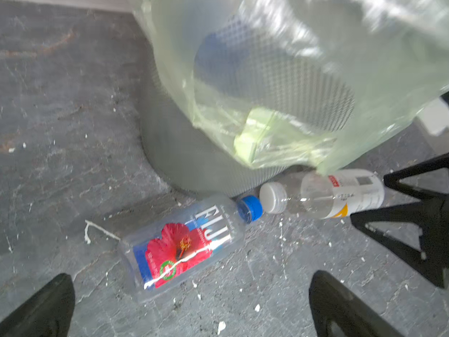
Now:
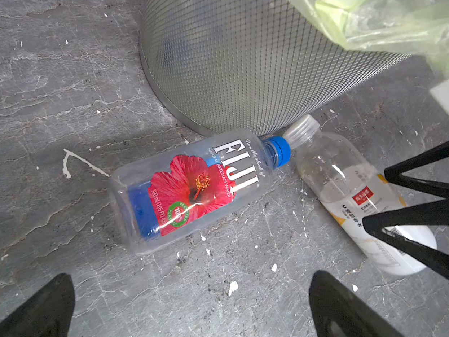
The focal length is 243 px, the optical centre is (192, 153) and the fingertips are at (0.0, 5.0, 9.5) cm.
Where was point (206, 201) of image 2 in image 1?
[188, 258]
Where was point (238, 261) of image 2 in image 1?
[225, 303]
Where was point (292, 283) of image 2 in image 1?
[274, 321]
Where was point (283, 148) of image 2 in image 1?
[255, 206]
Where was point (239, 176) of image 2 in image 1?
[215, 236]
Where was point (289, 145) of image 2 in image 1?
[260, 203]
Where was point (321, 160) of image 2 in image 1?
[303, 199]
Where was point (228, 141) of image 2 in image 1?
[206, 207]
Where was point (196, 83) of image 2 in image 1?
[181, 162]
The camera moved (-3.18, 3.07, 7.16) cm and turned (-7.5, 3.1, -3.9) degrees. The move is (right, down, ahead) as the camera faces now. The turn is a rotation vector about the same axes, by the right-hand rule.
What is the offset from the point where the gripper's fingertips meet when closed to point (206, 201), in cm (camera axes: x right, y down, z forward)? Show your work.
Same point in image 1: (188, 258)
Lens distortion: small
With the camera's turn undone = (188, 258) rotated by (7.5, -3.1, 3.9) degrees = (170, 221)
Shift in x = 170 - 206 = -36 px
Pixels from centre = 170 - 192 = -22 px
Depth = (focal length * move right - pixels from centre * move ahead) / shift = (243 * (-3.18) - (-22) * 7.16) / (-36) = (-772.74 - (-157.52)) / (-36) = -615.22 / (-36) = 17.1 cm
Right of the camera ~ 1.0 cm
Down from the camera ~ 3.1 cm
From the fingertips = (right, down, depth) - fingertips = (1.0, 3.1, 17.1) - (0.0, 5.0, 9.5) = (1.0, -1.9, 7.6) cm
Between the fingers? no
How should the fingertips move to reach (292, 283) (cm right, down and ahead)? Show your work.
Same point in image 1: (274, 321)
Lens distortion: small
With the camera's turn undone = (274, 321) rotated by (7.5, -3.1, 3.9) degrees = (245, 280)
Shift in x = 245 - 292 = -47 px
Pixels from centre = 245 - 192 = 53 px
Depth = (focal length * move right - pixels from centre * move ahead) / shift = (243 * (-3.18) - 53 * 7.16) / (-47) = (-772.74 - 379.48) / (-47) = -1152.22 / (-47) = 24.5 cm
Right of the camera ~ 10.1 cm
Down from the camera ~ 12.3 cm
From the fingertips = (right, down, depth) - fingertips = (10.1, 12.3, 24.5) - (0.0, 5.0, 9.5) = (10.1, 7.3, 15.0) cm
Between the fingers? no
